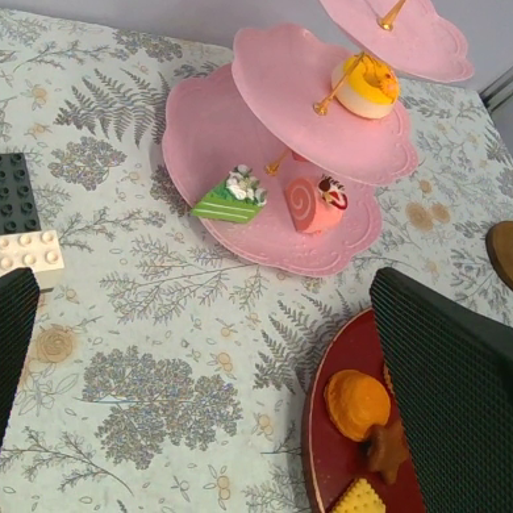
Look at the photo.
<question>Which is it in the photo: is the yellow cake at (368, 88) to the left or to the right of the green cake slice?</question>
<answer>Right.</answer>
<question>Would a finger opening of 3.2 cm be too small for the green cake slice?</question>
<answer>Yes.</answer>
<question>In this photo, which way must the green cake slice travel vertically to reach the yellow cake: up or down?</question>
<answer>Up.</answer>
